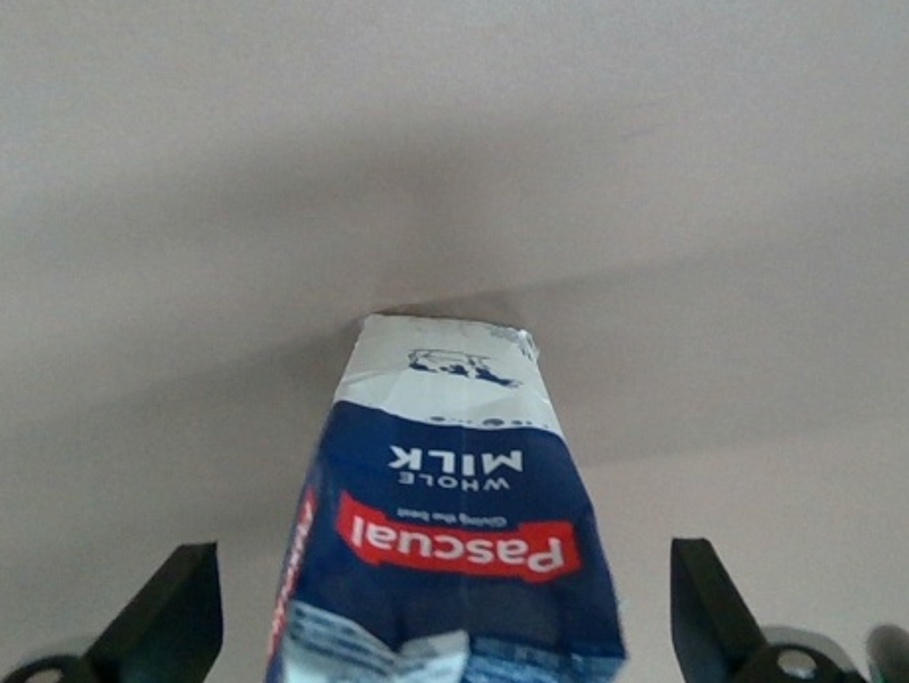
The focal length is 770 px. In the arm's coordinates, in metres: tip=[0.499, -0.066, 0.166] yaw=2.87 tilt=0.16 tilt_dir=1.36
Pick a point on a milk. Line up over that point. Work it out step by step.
Milk: at (446, 557)
Going straight down, the gripper lands at: (445, 553)
Offset right in the picture ~ 0.000 m
Offset up in the picture ~ -0.001 m
Picture right, in the arm's axes = (cos(yaw), sin(yaw)) = (cos(2.87), sin(2.87)) = (-0.963, 0.268)
Picture up, in the arm's axes = (-sin(yaw), cos(yaw)) = (-0.268, -0.963)
Move = offset right * picture right + offset up * picture up = 0.000 * (-0.963, 0.268) + (-0.001) * (-0.268, -0.963) = (0.000, 0.001) m
Target = tip + move = (0.499, -0.066) + (0.000, 0.001) = (0.499, -0.065) m
Distance to move = sqrt(0.000**2 + 0.001**2) = 0.001 m
Lined up already (within 0.02 m)? 0.001 < 0.02, so yes
